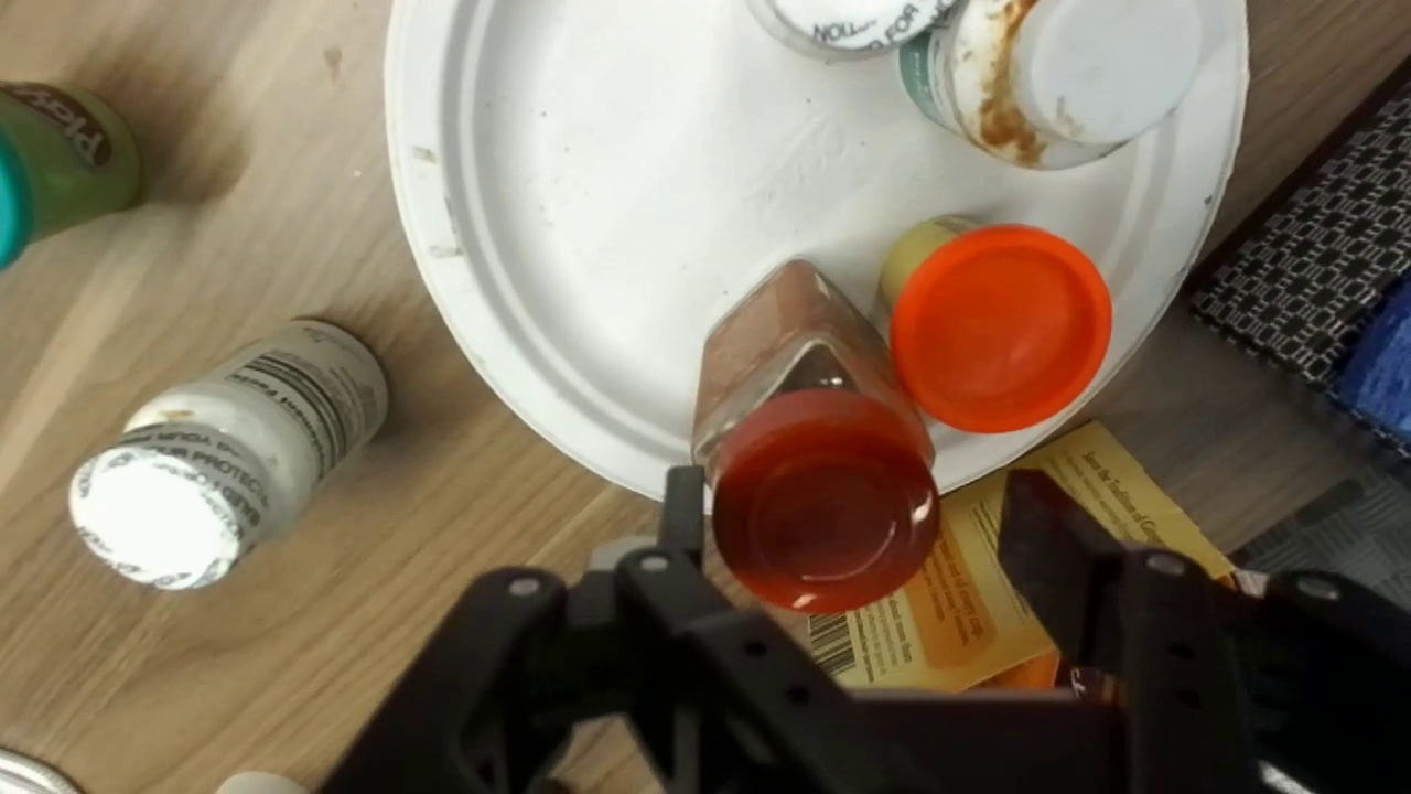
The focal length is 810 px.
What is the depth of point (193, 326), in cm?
25.9
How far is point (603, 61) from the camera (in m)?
0.220
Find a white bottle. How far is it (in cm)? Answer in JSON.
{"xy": [193, 492], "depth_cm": 18.5}
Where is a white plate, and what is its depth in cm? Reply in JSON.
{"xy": [634, 152], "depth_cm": 23.0}
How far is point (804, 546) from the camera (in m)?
0.153
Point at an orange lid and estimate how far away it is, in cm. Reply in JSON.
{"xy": [1001, 312], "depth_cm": 18.8}
